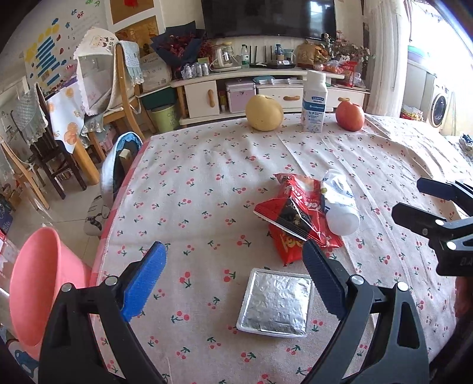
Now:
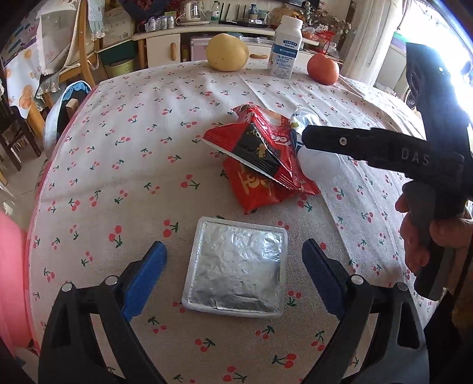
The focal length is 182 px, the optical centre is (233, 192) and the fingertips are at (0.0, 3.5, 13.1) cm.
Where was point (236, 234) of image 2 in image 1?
[278, 280]
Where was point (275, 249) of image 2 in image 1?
[305, 290]
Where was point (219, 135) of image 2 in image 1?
[265, 208]
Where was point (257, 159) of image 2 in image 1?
[294, 226]
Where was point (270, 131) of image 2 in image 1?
[305, 198]
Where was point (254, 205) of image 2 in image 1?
[291, 259]
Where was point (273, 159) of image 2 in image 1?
[306, 226]
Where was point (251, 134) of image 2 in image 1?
[289, 207]
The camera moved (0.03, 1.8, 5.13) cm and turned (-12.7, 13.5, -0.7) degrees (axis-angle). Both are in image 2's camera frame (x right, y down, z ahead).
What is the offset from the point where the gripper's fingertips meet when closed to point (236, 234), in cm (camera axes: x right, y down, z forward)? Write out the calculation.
Same point in image 1: (278, 280)
Lens distortion: too large to triangulate
Estimated depth ≈ 11.9 cm
Right of the camera = (x - centre x) · depth / focal length = (236 - 233) · 11.9 / 182 = 0.2 cm
Down from the camera = (y - centre y) · depth / focal length = (234 - 192) · 11.9 / 182 = 2.7 cm
Offset = (right, down, depth) - fingertips = (0.2, 2.7, 11.9) - (0.0, 3.5, 13.1) = (0.2, -0.8, -1.2) cm
Would closing now pinch that exact spot? yes
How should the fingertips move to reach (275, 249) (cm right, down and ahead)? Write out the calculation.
Same point in image 1: (305, 290)
Lens distortion: too large to triangulate
Estimated depth ≈ 11.6 cm
Right of the camera ≈ 2.8 cm
Down from the camera ≈ 3.8 cm
Offset = (right, down, depth) - fingertips = (2.8, 3.8, 11.6) - (0.0, 3.5, 13.1) = (2.8, 0.3, -1.5) cm
Would closing now pinch that exact spot? maybe
